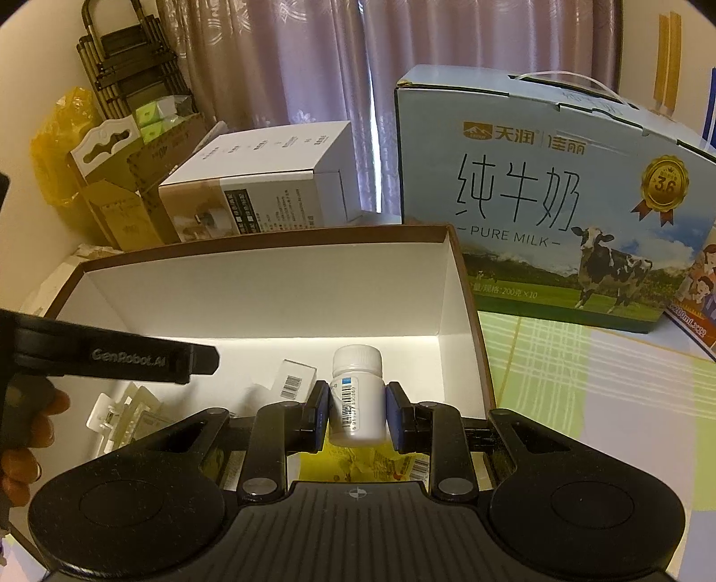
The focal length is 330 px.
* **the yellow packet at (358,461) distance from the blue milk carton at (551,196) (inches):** 8.6
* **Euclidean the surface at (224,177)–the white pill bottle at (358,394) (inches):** 9.5
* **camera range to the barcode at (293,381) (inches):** 9.0
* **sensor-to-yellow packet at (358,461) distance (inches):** 7.4
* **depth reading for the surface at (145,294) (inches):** 10.6
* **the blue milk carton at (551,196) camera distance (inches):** 7.7
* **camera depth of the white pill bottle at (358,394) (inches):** 5.1
